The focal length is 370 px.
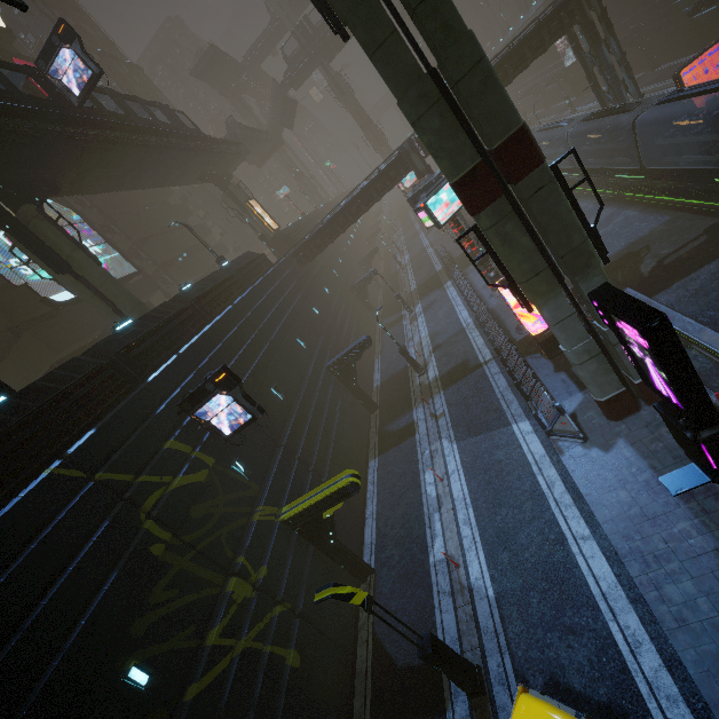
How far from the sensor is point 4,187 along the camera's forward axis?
17.4 metres

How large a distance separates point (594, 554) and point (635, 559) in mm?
1009

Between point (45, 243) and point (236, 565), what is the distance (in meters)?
17.2

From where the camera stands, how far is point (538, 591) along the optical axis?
35.8 feet

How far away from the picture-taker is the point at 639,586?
9.41 m

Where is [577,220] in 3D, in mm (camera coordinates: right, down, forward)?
(6115, -3899, 10244)

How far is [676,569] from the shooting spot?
361 inches

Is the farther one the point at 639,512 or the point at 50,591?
the point at 639,512

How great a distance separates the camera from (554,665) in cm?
941

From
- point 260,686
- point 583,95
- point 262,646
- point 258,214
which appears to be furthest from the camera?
point 583,95

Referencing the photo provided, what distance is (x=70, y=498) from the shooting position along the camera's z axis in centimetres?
941

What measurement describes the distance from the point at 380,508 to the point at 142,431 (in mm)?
11601

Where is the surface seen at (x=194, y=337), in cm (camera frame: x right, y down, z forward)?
(-760, -103, 1687)

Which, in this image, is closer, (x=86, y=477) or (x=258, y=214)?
(x=86, y=477)

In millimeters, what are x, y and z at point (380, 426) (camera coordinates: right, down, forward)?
(1413, 4436, 24277)

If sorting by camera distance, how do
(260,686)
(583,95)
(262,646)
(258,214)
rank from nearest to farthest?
(260,686)
(262,646)
(258,214)
(583,95)

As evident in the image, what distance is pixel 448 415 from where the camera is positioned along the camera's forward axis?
20186 millimetres

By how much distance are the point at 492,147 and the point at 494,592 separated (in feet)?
43.3

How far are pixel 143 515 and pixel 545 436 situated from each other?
14346 millimetres

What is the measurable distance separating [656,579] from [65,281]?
2579 cm

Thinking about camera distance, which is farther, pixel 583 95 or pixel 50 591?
pixel 583 95

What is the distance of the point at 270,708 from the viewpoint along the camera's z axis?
33.1 feet

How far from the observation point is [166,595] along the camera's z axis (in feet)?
32.3
